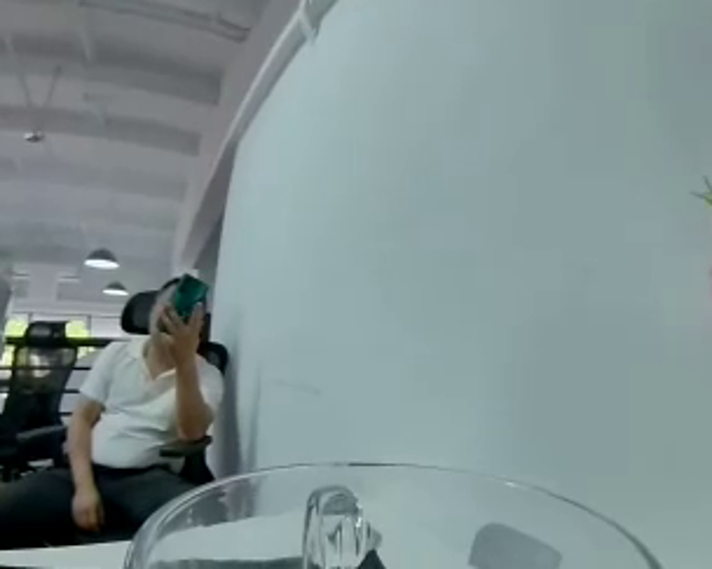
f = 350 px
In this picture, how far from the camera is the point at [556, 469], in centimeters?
about 24.4 centimeters
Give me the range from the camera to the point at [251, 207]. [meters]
about 1.448 meters
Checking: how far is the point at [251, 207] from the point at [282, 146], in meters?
about 0.307 meters
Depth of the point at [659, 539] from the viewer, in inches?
about 5.9 inches
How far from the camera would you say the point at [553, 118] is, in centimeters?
about 34.6 centimeters
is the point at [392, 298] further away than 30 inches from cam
no
